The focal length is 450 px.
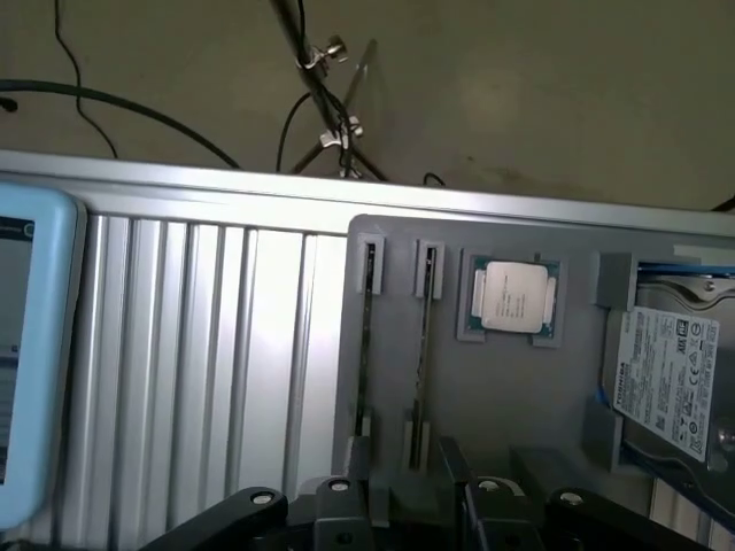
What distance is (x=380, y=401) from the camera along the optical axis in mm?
294

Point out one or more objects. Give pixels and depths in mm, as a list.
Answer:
- ram (365, 333): 291 mm
- grey holder tray (482, 402): 294 mm
- square silver processor chip (513, 296): 278 mm
- silver hard drive (672, 385): 217 mm

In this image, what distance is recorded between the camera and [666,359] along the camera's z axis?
0.222 metres

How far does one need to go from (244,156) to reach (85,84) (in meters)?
0.458

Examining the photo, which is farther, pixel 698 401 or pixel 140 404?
pixel 140 404

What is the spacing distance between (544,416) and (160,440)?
0.257 metres

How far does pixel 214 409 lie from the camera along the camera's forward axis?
0.303 m

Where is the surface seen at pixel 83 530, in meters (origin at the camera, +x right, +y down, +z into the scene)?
(-0.196, 0.173, 0.309)

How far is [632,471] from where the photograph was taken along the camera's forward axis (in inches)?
9.98

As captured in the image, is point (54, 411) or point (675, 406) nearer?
point (675, 406)

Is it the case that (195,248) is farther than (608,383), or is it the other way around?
(195,248)

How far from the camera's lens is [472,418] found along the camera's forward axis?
0.965ft

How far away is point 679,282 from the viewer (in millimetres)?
222

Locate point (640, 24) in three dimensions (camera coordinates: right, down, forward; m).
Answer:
(0.692, -0.648, 1.130)

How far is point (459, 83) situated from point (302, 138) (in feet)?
1.384

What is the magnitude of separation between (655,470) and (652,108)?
1195mm

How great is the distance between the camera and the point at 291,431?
0.304m

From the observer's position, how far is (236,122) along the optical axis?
1.142 meters
